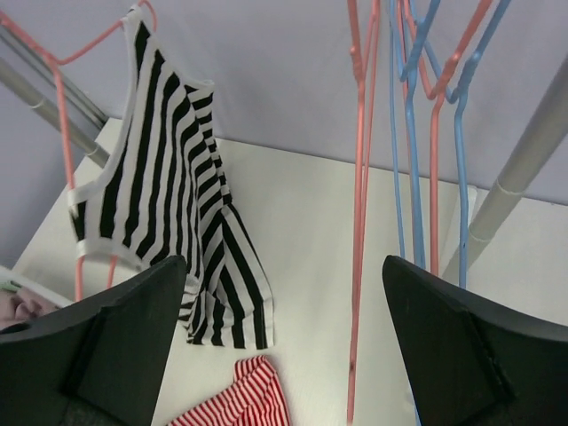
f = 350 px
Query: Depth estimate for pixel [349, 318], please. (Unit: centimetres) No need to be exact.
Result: I'd say 57 cm.
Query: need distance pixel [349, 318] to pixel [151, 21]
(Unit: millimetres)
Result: Somewhere around 557 mm.
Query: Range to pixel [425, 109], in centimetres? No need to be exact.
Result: Close to 50 cm.
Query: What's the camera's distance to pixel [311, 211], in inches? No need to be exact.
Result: Its depth is about 26 in.
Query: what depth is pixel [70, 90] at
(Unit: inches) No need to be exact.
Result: It's 31 in away.
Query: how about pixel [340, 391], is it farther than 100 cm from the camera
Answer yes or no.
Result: No
